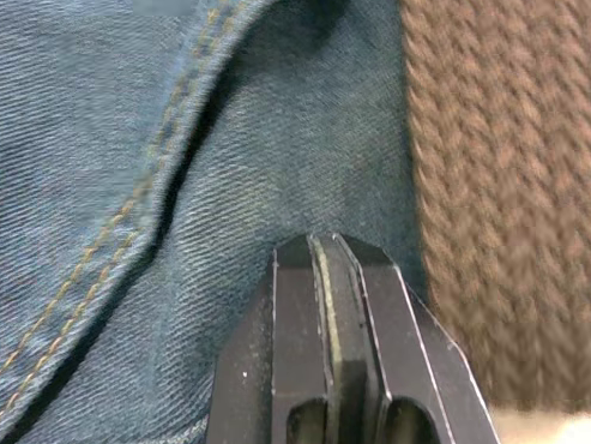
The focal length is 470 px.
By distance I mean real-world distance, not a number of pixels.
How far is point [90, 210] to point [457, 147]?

7.3 cm.

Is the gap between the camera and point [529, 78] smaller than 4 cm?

No.

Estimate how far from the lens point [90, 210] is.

9.3 cm.

